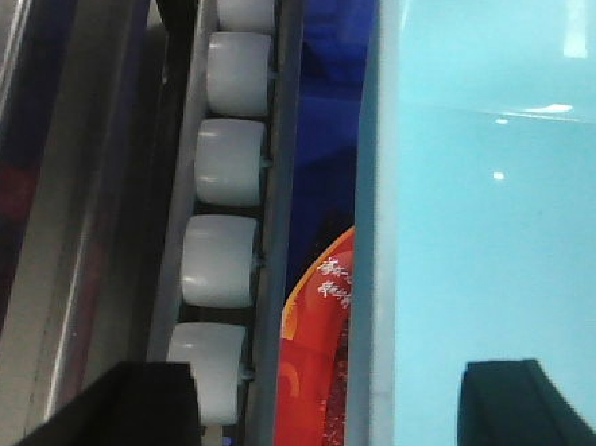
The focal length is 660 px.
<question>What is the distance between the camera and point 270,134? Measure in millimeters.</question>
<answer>242 mm.</answer>
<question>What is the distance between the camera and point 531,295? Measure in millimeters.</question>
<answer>223 mm.</answer>
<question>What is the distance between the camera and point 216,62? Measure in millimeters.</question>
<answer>247 mm.</answer>
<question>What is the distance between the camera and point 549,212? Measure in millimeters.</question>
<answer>232 mm.</answer>
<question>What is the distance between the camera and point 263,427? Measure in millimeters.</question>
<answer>213 mm.</answer>
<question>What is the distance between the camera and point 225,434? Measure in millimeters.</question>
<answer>212 mm.</answer>
